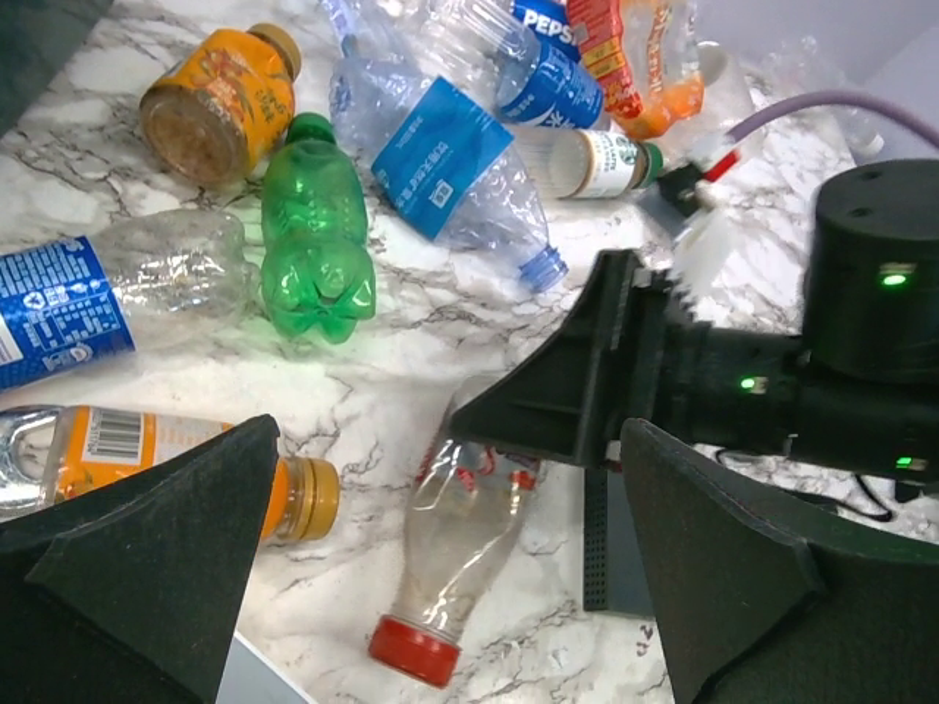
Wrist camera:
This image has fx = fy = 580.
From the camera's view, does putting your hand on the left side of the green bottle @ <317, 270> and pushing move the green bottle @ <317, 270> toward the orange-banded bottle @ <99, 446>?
No.

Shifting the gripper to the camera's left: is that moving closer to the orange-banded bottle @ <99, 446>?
Yes.

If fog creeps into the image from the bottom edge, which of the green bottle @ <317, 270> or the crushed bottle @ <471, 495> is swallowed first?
The crushed bottle.

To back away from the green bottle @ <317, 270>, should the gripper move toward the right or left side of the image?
Right.

